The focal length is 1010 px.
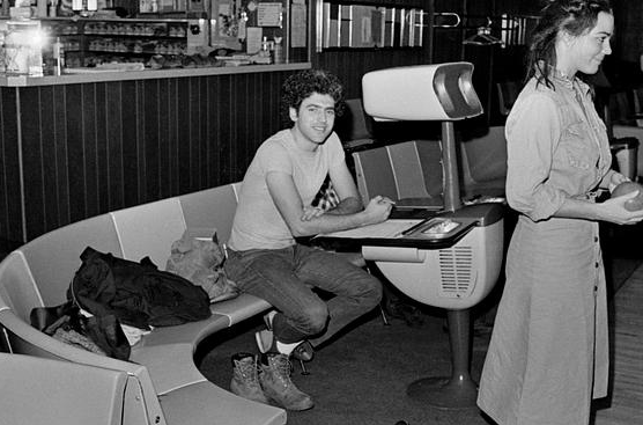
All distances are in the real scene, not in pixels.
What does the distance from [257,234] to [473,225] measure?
920mm

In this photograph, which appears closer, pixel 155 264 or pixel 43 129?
pixel 155 264

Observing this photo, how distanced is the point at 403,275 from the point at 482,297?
328mm

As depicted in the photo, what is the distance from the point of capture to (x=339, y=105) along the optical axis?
4.24 metres

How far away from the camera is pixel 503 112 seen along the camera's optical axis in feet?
39.0

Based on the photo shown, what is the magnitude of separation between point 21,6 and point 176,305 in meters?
6.00

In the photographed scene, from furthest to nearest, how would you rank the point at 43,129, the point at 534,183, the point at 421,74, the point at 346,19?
1. the point at 346,19
2. the point at 43,129
3. the point at 421,74
4. the point at 534,183

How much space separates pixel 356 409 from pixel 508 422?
110cm

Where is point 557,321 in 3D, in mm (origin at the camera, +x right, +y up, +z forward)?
(699, -321, 2956)

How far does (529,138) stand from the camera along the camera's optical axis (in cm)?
288

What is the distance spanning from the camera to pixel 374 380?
14.6 ft

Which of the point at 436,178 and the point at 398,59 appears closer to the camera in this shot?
the point at 436,178

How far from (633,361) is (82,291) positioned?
2.67 meters

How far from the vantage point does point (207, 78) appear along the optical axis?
708cm

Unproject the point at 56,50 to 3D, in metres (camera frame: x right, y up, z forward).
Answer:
(-1.70, 1.04, 6.55)

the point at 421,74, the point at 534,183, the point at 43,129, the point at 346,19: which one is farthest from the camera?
the point at 346,19

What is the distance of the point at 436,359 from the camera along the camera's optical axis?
15.5 feet

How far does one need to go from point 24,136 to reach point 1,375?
4137 mm

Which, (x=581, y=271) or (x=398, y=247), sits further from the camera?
(x=398, y=247)

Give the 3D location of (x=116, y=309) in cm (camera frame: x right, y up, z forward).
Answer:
(-71, -34, 353)

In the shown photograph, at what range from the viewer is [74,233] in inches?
148

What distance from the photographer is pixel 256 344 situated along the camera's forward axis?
495 cm

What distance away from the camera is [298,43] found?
834cm
